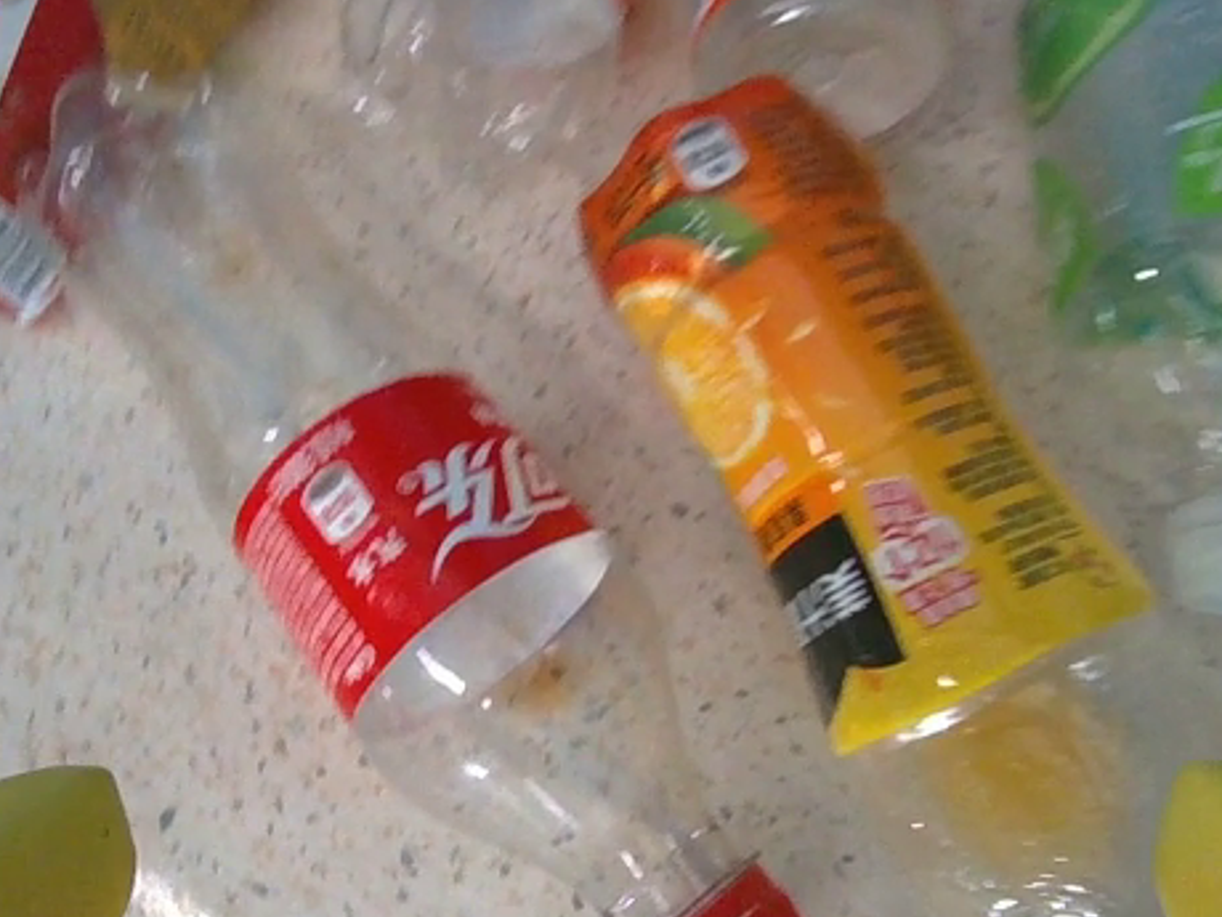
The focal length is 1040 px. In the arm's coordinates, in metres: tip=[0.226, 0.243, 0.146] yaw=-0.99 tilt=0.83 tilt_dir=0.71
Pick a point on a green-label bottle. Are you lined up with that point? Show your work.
Green-label bottle: pixel (1204, 131)
Going straight down, the gripper lands at: (716, 822)
Error right in the picture ~ 0.097 m
Error up in the picture ~ 0.118 m
Picture right, in the arm's axes = (cos(yaw), sin(yaw)) = (cos(-0.99), sin(-0.99)) = (0.549, -0.836)
Picture up, in the arm's axes = (-sin(yaw), cos(yaw)) = (0.836, 0.549)
Move = error right * picture right + error up * picture up = 0.097 * (0.549, -0.836) + 0.118 * (0.836, 0.549) = (0.152, -0.016) m
New position = tip + move = (0.226, 0.243) + (0.152, -0.016) = (0.378, 0.227) m
Length of the move = sqrt(0.152**2 + (-0.016)**2) = 0.153 m
Lined up (within 0.02 m)? 0.153 >= 0.02, so no
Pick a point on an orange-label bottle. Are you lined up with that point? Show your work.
Orange-label bottle: pixel (859, 450)
Going straight down, the gripper lands at: (716, 822)
Error right in the picture ~ 0.029 m
Error up in the picture ~ 0.060 m
Picture right, in the arm's axes = (cos(yaw), sin(yaw)) = (cos(-0.99), sin(-0.99)) = (0.549, -0.836)
Picture up, in the arm's axes = (-sin(yaw), cos(yaw)) = (0.836, 0.549)
Move = error right * picture right + error up * picture up = 0.029 * (0.549, -0.836) + 0.060 * (0.836, 0.549) = (0.066, 0.009) m
New position = tip + move = (0.226, 0.243) + (0.066, 0.009) = (0.292, 0.252) m
Length of the move = sqrt(0.066**2 + 0.009**2) = 0.067 m
Lined up (within 0.02 m)? 0.067 >= 0.02, so no
